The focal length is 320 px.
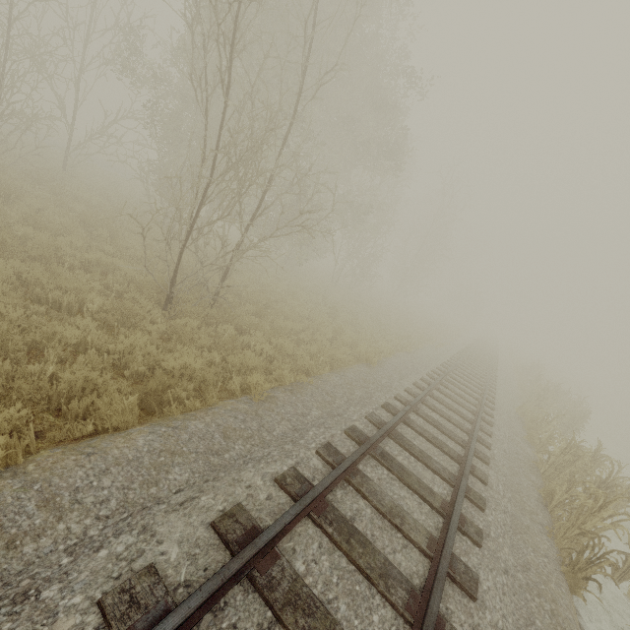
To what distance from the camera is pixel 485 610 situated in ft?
11.9

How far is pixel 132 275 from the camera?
8.25 metres

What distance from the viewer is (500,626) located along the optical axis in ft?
11.7

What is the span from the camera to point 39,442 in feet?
12.3

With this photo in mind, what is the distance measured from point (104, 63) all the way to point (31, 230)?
1188 centimetres

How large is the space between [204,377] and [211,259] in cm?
946

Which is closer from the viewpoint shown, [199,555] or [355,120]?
[199,555]

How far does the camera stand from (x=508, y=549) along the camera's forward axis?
16.1ft

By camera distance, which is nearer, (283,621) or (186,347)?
(283,621)

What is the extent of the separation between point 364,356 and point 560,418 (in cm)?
1160

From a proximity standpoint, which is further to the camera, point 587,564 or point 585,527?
point 585,527

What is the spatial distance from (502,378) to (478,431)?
480 inches

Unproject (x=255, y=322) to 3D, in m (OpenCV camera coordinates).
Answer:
(-1.81, 0.22, 9.56)

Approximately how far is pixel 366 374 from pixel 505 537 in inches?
190

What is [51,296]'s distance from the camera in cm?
607

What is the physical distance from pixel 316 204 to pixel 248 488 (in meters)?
16.1

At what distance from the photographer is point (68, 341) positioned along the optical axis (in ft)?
16.8

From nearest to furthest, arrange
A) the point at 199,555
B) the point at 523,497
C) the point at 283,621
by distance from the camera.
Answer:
the point at 283,621 < the point at 199,555 < the point at 523,497

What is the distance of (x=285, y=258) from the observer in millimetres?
21422

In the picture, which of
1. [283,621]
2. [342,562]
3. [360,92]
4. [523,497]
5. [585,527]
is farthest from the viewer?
[360,92]

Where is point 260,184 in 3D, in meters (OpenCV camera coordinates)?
(-1.18, -2.82, 6.81)

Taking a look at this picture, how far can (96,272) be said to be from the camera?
821cm

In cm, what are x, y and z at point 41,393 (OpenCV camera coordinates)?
(-352, 101, 406)
